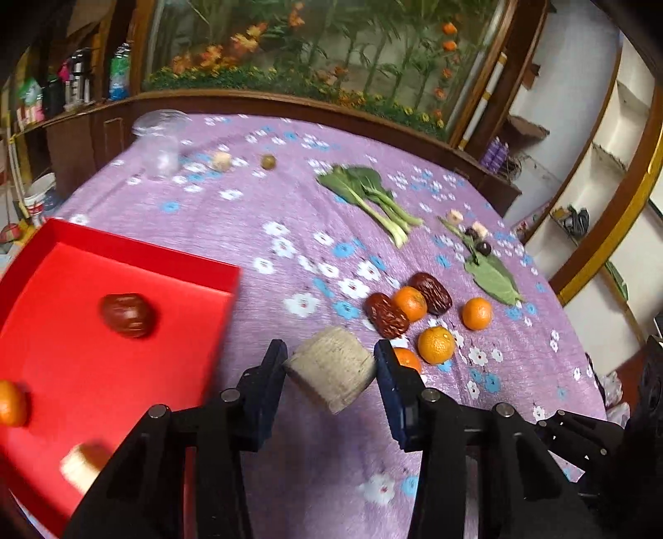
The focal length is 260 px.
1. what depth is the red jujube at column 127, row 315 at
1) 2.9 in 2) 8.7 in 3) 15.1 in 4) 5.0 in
4
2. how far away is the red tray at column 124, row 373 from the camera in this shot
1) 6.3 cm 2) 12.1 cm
2
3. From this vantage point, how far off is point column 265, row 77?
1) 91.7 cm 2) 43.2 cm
1
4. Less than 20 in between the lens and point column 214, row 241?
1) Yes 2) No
1
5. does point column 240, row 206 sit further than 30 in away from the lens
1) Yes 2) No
2
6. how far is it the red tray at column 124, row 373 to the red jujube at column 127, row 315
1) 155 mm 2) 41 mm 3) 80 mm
2
